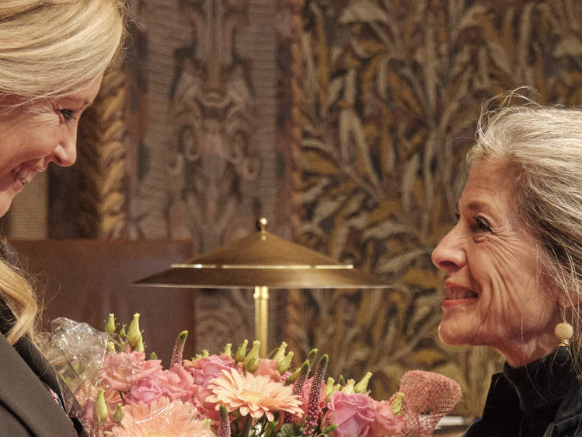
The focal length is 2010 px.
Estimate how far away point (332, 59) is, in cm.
453.2
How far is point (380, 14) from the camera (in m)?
4.691
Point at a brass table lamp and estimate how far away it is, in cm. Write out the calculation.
Location: (263, 272)
Endpoints: (141, 278), (385, 281)
Size in the image = √((385 − 141)² + (281 − 278)²) = 244 px
True size ≈ 40.4 cm
Depth = focal length × true size ÷ size in the image = 2010 × 40.4 ÷ 244 = 332.8 cm
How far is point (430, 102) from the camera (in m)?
4.895
